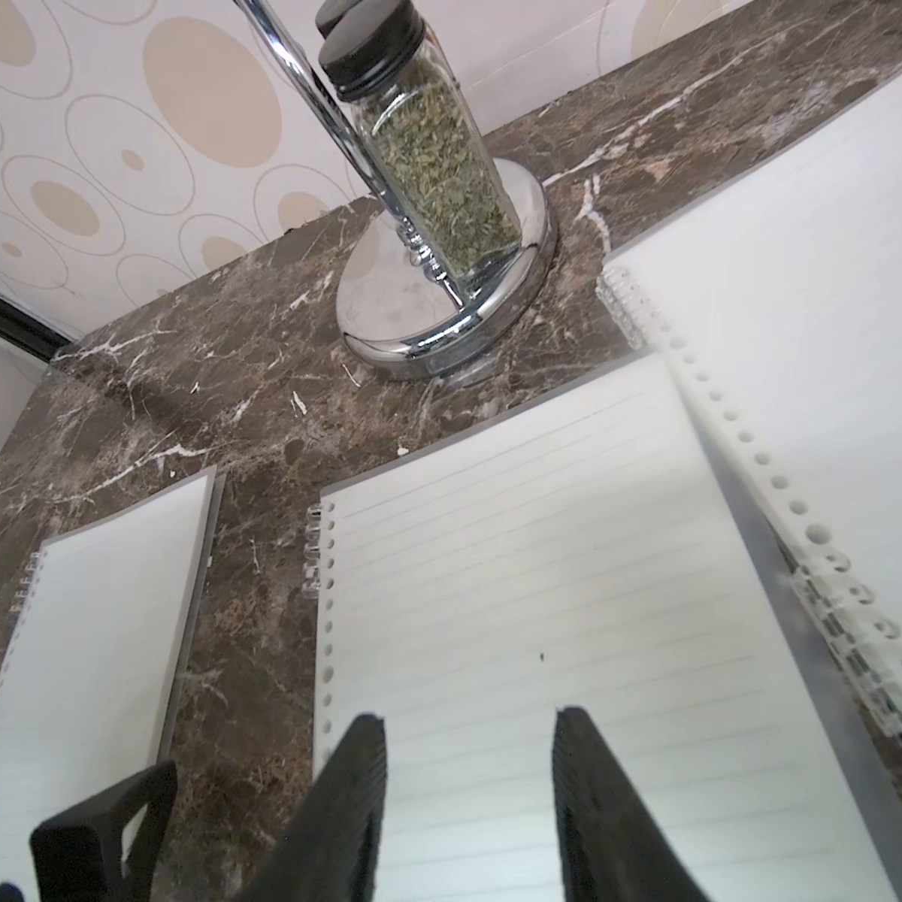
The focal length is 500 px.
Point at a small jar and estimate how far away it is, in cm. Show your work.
Pixel: (388, 70)
Opposite edges: (381, 165), (469, 115)
Apparent size = √((469 − 381)² + (165 − 115)²) = 101 px
Real size ≈ 4.1 cm
Distance from the camera = focal length × real size ÷ apparent size = 500 × 4.1 ÷ 101 = 20.3 cm
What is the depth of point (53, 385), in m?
0.574
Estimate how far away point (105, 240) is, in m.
0.531
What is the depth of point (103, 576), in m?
0.343
